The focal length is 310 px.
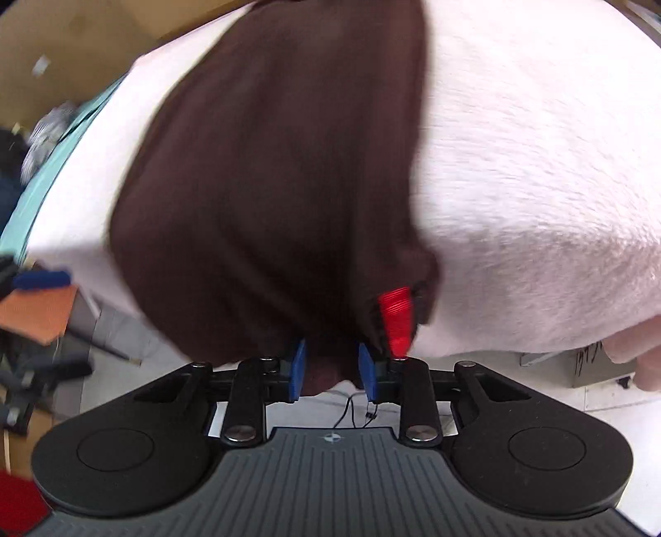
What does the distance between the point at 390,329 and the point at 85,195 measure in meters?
0.297

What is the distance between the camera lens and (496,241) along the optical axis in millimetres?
94

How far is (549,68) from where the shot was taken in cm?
12.0

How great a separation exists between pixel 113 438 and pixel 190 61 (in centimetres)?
39.2

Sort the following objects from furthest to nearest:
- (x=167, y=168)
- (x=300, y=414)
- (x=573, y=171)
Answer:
(x=300, y=414) > (x=167, y=168) > (x=573, y=171)

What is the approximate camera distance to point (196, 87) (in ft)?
0.550

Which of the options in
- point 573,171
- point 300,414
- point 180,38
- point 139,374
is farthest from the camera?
point 139,374

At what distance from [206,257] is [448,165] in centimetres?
10.4

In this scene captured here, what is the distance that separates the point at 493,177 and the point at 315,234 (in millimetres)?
70

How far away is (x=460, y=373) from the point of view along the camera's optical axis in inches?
3.24

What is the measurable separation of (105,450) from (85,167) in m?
0.360

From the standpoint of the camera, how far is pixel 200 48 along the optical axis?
0.936 feet

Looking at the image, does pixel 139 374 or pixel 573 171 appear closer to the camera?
pixel 573 171

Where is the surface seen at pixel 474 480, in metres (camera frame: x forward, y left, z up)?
(0.040, -0.023, -0.035)

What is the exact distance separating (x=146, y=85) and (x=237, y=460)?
1.479ft

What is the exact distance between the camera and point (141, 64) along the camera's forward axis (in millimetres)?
363

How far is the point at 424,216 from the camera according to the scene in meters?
0.098

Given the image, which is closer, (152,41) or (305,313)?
(305,313)

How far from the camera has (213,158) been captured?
4.98 inches

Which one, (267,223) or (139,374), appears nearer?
(267,223)

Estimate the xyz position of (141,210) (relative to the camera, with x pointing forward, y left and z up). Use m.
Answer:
(0.131, 0.099, 0.033)

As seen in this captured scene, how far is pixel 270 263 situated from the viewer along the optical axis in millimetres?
110

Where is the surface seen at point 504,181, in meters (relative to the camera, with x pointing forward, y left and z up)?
(0.098, -0.062, 0.035)
